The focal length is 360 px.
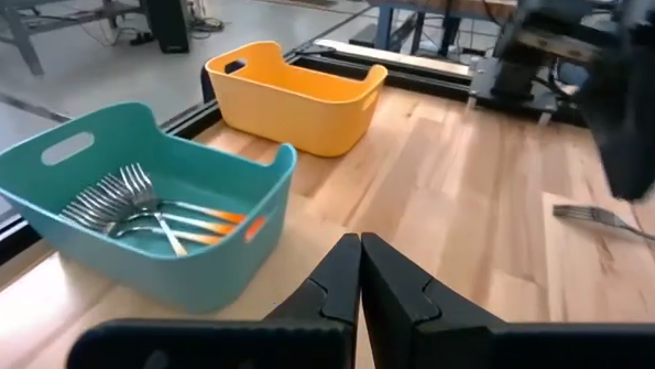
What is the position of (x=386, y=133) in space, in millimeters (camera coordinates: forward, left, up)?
(474, -79, 67)

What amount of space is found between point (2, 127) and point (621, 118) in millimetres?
2851

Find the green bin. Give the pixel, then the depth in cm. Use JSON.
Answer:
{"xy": [141, 212], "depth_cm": 32.4}

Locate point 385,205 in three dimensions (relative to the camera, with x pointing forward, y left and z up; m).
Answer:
(0.357, -0.058, -0.021)

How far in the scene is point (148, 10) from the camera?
122.01 inches

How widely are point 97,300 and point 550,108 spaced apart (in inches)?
22.94

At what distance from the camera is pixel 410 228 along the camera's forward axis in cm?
33.2

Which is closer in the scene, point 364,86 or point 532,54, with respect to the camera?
point 364,86

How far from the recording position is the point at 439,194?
1.234 ft

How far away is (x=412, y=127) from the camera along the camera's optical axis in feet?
1.613

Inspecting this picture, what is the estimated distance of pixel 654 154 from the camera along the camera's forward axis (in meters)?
0.192

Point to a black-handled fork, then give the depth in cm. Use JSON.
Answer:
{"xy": [608, 217], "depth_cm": 35.6}

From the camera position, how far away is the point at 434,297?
6.5 centimetres

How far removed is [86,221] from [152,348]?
0.326 m

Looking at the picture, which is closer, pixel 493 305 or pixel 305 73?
pixel 493 305

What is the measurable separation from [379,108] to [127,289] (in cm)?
40.3

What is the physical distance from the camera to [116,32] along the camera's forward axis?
11.476 feet

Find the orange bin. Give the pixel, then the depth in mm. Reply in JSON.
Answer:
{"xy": [295, 97], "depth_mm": 377}

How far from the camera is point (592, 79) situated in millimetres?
223

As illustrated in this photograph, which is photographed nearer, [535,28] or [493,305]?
[535,28]
